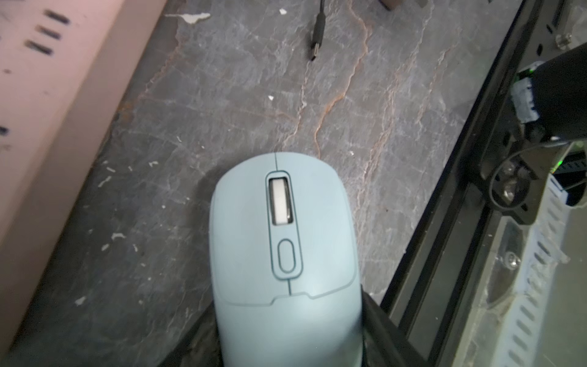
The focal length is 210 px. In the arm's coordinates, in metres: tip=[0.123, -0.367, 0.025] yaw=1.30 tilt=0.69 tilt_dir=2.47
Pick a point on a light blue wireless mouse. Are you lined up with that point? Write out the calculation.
Light blue wireless mouse: at (282, 253)
Going straight down, the gripper lands at: (281, 288)
Offset right in the picture ≈ -0.012 m
Offset up in the picture ≈ 0.025 m
Picture right, in the arm's axes = (cos(yaw), sin(yaw)) = (cos(1.30), sin(1.30)) = (0.267, 0.964)
Picture up, in the arm's axes = (-sin(yaw), cos(yaw)) = (-0.964, 0.267)
Move = offset right × picture right + offset up × picture up = -0.012 × (0.267, 0.964) + 0.025 × (-0.964, 0.267) = (-0.027, -0.005) m
New position = tip + move = (0.123, -0.367) + (-0.027, -0.005) = (0.096, -0.372) m
Length of the move = √((-0.027)² + (-0.005)²) = 0.027 m
Lined up (within 0.02 m)? 0.027 ≥ 0.02, so no
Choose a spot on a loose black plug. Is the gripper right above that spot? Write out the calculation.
Loose black plug: at (317, 44)
Going straight down, the gripper lands at: (281, 288)
Offset right in the picture ≈ 0.023 m
Offset up in the picture ≈ 0.143 m
Picture right, in the arm's axes = (cos(yaw), sin(yaw)) = (cos(1.30), sin(1.30)) = (0.267, 0.964)
Picture up, in the arm's axes = (-sin(yaw), cos(yaw)) = (-0.964, 0.267)
Move = offset right × picture right + offset up × picture up = 0.023 × (0.267, 0.964) + 0.143 × (-0.964, 0.267) = (-0.132, 0.060) m
New position = tip + move = (0.123, -0.367) + (-0.132, 0.060) = (-0.009, -0.307) m
Length of the move = √((-0.132)² + 0.060²) = 0.145 m
Lined up (within 0.02 m)? 0.145 ≥ 0.02, so no
